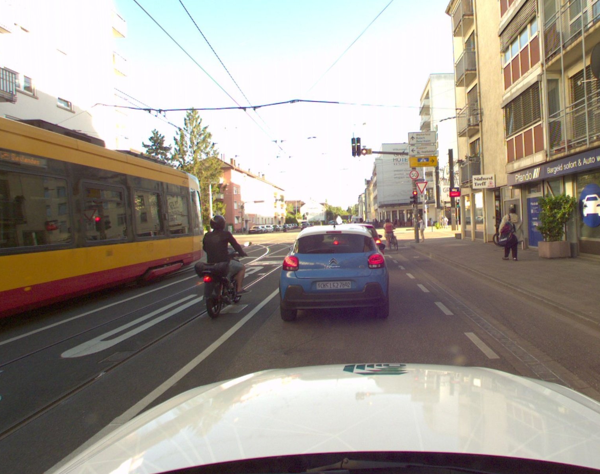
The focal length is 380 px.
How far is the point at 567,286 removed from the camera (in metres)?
6.56

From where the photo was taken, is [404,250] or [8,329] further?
[404,250]

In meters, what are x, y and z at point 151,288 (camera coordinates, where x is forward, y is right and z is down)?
(10.60, -3.56, 1.25)

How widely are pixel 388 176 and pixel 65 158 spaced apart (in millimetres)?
68045

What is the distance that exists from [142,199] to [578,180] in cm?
1203

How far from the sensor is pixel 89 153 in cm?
868

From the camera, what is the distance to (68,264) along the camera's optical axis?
7.92 m

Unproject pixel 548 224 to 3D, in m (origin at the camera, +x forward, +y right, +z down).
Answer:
(10.16, 7.36, -0.34)

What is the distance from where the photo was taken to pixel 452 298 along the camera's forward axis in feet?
23.5

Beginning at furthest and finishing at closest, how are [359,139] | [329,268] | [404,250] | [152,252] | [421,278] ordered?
[359,139] > [404,250] > [152,252] > [421,278] > [329,268]

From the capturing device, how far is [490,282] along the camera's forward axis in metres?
8.30

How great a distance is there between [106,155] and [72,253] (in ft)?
7.81

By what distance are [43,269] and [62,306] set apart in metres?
1.88

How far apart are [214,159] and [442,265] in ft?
187

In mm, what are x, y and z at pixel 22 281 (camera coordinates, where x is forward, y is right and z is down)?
(6897, -4158, 651)

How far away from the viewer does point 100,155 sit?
29.6 feet

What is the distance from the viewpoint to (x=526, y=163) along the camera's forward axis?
11.6 meters

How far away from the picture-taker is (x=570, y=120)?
9882 mm

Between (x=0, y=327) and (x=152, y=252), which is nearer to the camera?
(x=0, y=327)

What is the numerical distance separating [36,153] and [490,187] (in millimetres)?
15795

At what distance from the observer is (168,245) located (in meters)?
11.8

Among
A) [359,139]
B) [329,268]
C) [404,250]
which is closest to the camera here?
[329,268]

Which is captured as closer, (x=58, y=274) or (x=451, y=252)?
(x=58, y=274)
